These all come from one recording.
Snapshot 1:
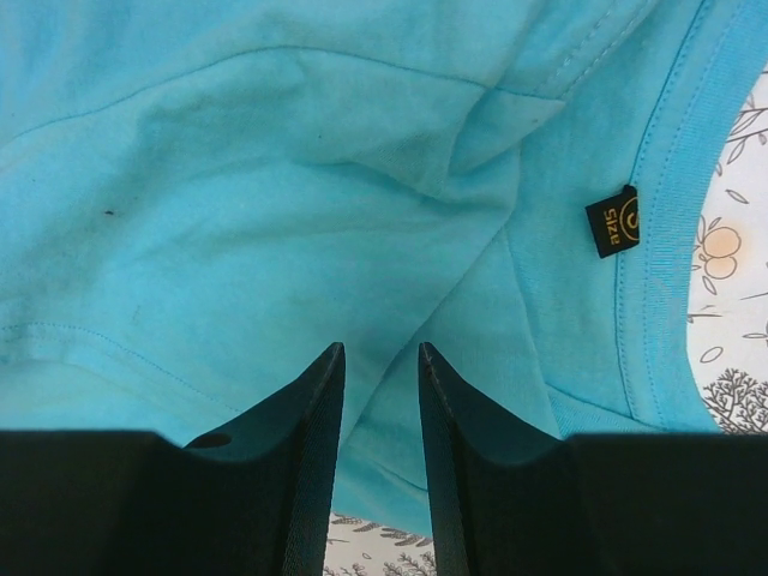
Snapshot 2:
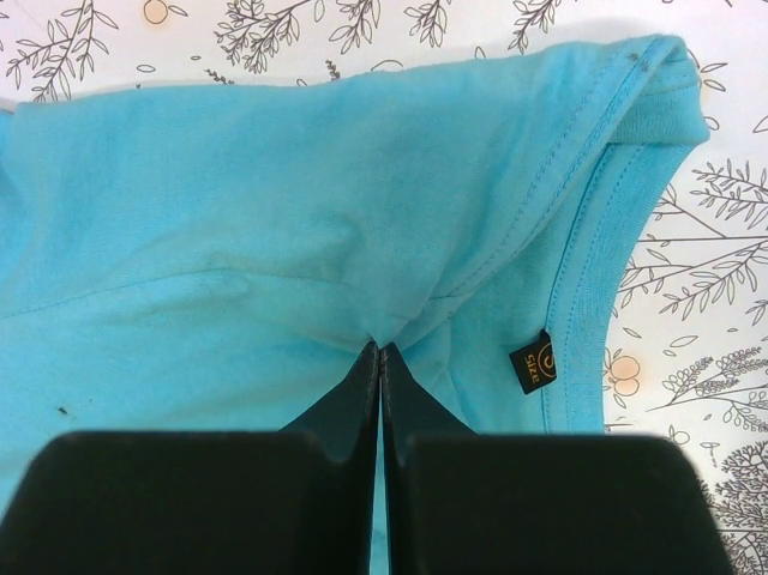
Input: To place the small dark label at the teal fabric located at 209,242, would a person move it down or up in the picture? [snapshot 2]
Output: Up.
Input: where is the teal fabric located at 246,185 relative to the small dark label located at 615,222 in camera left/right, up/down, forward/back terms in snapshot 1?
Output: Left by 11.2 centimeters, up by 1.5 centimeters, forward by 2.0 centimeters.
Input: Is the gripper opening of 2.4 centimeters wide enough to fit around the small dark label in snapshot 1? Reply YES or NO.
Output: YES.
